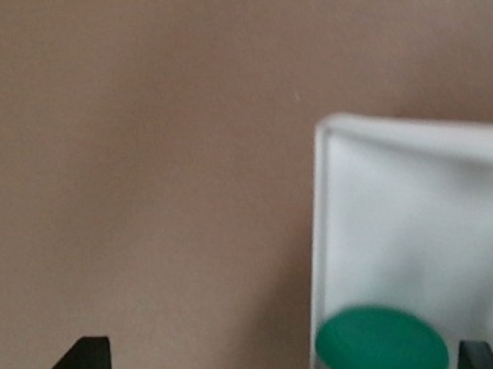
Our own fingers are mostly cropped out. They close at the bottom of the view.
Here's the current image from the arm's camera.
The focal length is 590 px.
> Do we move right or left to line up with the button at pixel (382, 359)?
Right, judging by the image.
